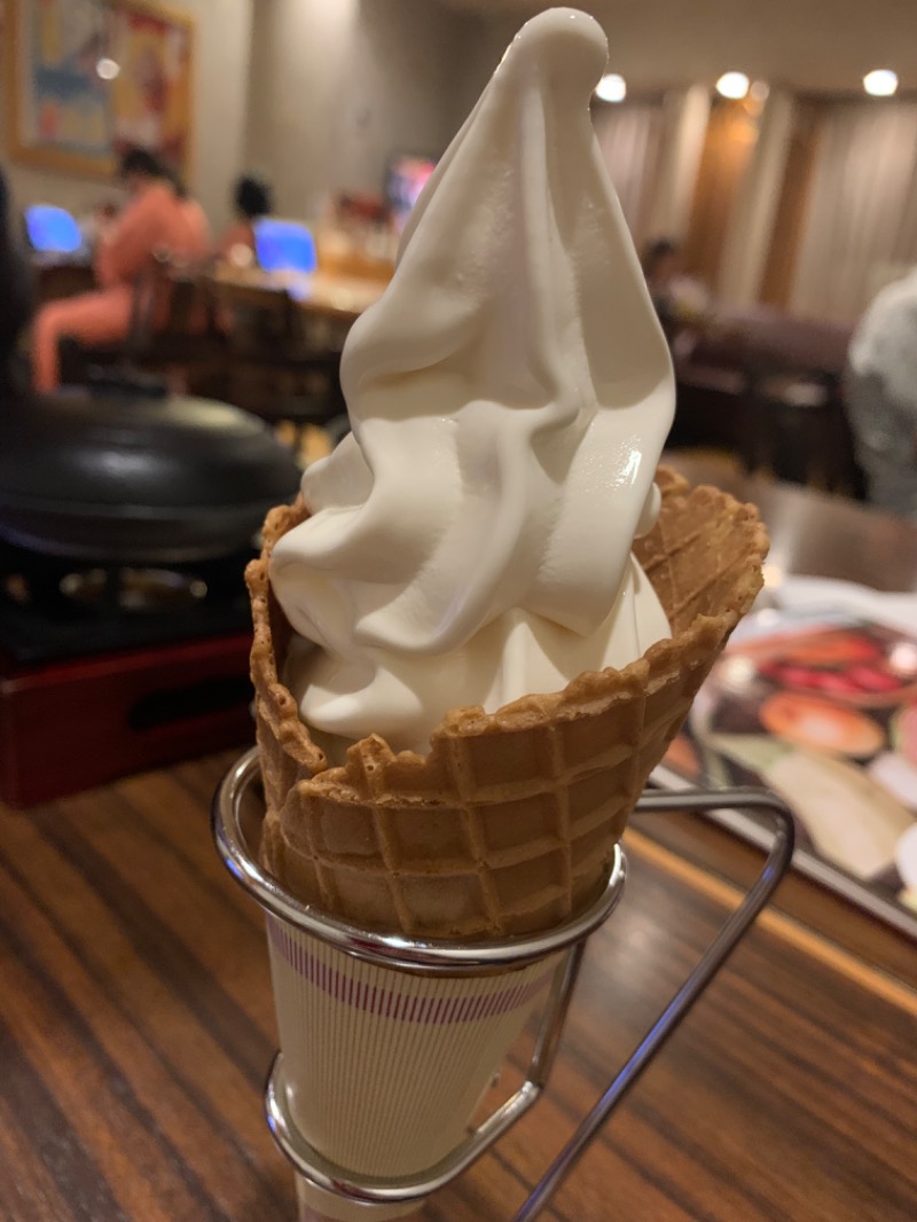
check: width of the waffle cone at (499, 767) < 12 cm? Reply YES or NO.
YES
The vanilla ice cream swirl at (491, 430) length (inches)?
roughly 4.7 in
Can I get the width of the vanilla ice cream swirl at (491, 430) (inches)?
roughly 2.0 in
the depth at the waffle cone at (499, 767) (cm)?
roughly 16.8 cm
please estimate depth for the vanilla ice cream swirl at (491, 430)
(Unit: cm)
roughly 20.0 cm
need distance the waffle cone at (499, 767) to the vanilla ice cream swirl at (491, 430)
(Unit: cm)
roughly 5.9 cm
